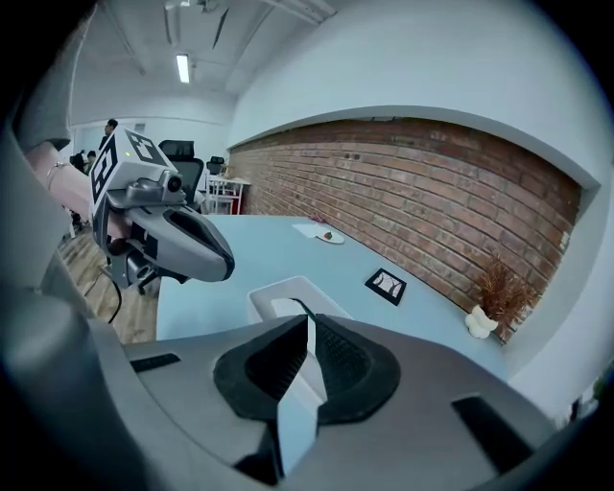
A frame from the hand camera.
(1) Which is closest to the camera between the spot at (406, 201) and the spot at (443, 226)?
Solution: spot at (443, 226)
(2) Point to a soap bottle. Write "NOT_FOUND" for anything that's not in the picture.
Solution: NOT_FOUND
